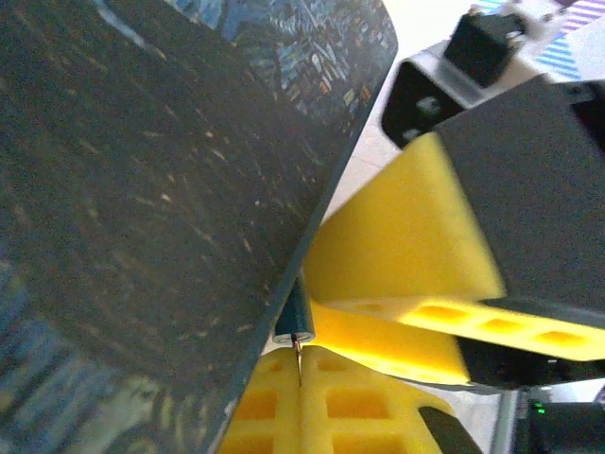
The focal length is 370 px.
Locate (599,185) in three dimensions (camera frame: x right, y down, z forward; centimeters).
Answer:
(5.5, -0.8, 6.7)

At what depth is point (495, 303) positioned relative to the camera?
0.060 metres

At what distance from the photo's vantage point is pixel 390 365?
12.2 cm

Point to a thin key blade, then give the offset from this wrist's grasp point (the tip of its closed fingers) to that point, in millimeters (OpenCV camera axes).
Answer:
(298, 352), offset (-1, -7, -7)

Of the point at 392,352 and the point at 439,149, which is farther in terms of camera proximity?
the point at 392,352

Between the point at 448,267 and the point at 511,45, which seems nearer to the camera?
the point at 448,267

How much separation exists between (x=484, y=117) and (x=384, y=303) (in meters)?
0.042

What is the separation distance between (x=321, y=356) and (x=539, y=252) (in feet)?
0.159

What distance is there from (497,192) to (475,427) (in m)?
0.276

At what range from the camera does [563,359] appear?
4.27 inches

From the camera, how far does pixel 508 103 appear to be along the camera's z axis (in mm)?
76

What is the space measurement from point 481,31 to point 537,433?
0.379 metres

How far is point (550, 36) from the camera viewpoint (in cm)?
14.2

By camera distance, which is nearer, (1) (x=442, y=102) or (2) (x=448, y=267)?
(2) (x=448, y=267)

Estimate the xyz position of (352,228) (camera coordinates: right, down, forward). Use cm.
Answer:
(1.2, 0.0, 8.1)

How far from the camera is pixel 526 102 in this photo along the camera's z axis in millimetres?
76

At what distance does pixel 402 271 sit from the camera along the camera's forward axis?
0.069m

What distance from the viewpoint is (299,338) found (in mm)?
94
